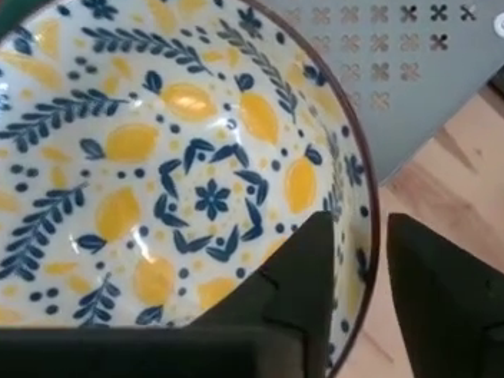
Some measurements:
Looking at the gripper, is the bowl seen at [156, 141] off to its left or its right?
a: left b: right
a
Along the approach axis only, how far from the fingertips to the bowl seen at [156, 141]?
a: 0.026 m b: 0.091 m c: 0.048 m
c
